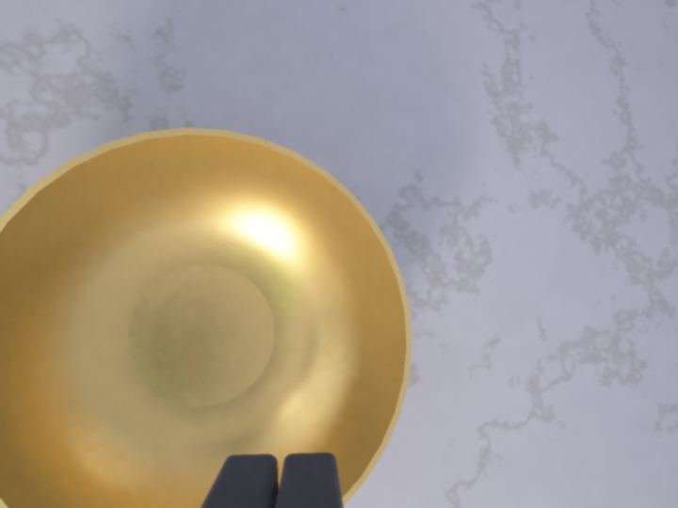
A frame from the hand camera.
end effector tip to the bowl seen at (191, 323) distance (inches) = 7.0
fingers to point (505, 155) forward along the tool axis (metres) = 0.250
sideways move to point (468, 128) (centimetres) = right by 10.2
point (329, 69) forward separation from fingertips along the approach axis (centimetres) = 22.2
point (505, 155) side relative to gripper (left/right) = right
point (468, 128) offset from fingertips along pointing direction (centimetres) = 24.5
